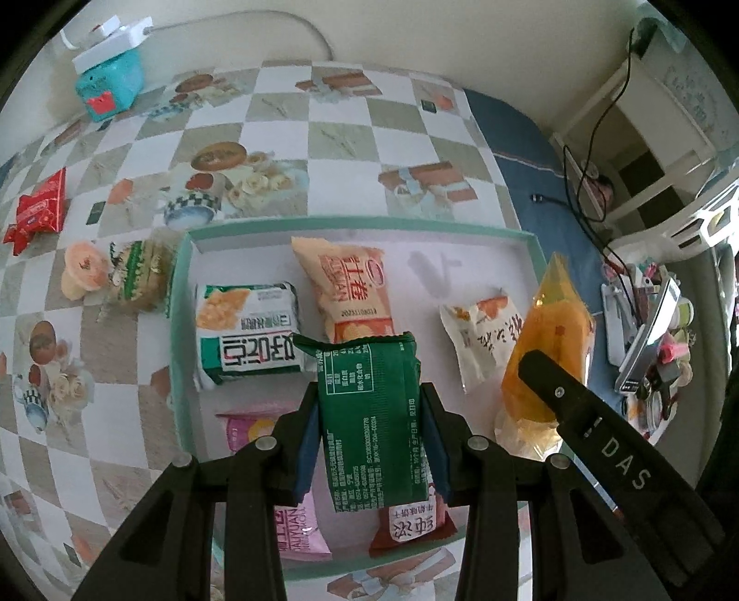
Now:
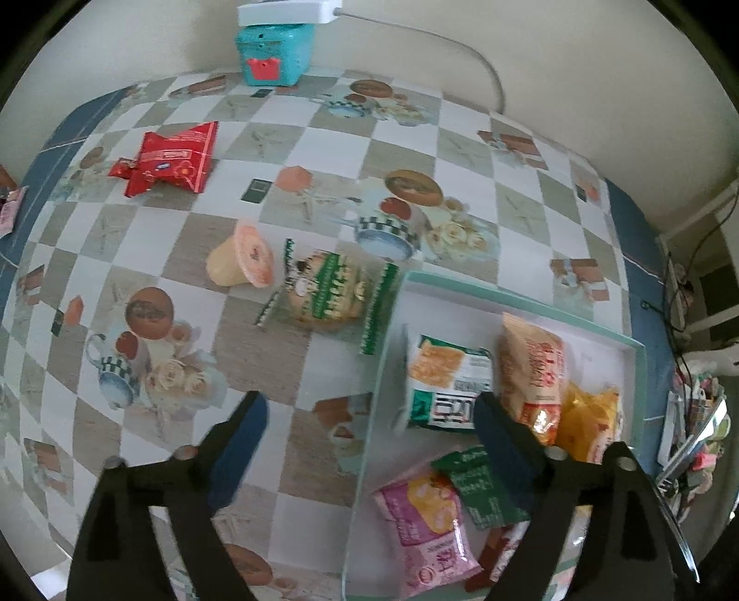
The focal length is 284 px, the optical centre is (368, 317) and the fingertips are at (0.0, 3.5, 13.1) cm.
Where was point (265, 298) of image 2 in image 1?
[103, 298]
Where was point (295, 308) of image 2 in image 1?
[115, 297]
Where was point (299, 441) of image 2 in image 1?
[148, 415]
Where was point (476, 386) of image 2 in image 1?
[270, 321]
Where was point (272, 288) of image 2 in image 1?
[105, 288]
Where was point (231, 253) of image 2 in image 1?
[66, 270]
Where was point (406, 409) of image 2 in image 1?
[199, 360]
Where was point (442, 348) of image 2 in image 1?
[231, 292]
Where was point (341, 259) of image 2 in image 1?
[142, 244]
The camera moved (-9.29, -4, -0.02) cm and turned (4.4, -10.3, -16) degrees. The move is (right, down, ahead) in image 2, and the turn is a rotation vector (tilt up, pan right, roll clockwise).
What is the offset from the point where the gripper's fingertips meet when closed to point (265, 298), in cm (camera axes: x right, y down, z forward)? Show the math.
In image 1: (103, 298)
Lens distortion: too large to triangulate
Depth by eye ≈ 18.4 cm
Right of the camera ≈ -7.0 cm
Down from the camera ≈ -1.3 cm
Offset = (right, down, depth) - fingertips = (-7.0, -1.3, 18.4) - (0.0, 3.5, 13.1) = (-7.0, -4.8, 5.3) cm
Between the fingers? no
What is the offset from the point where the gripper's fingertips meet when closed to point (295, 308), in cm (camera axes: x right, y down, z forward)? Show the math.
In image 1: (115, 297)
Lens distortion: too large to triangulate
Depth by eye ≈ 16.3 cm
Right of the camera = (x - centre x) * depth / focal length = (295 - 368) * 16.3 / 284 = -4.2 cm
Down from the camera = (y - centre y) * depth / focal length = (308 - 317) * 16.3 / 284 = -0.5 cm
Offset = (right, down, depth) - fingertips = (-4.2, -0.5, 16.3) - (0.0, 3.5, 13.1) = (-4.2, -4.0, 3.2) cm
Between the fingers? no
